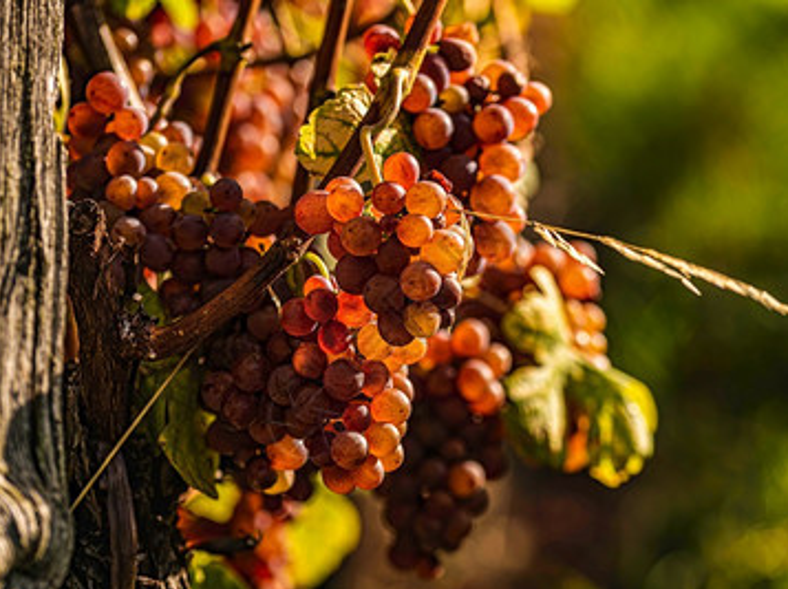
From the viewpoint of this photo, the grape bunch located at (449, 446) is 70 cm away.
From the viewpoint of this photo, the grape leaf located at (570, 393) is 73 cm away.
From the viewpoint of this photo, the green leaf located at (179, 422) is 60 cm away.
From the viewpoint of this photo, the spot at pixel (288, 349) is 58 cm away.
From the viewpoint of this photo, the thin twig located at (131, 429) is 58 cm away.
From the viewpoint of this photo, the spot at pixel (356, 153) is 57 cm away.
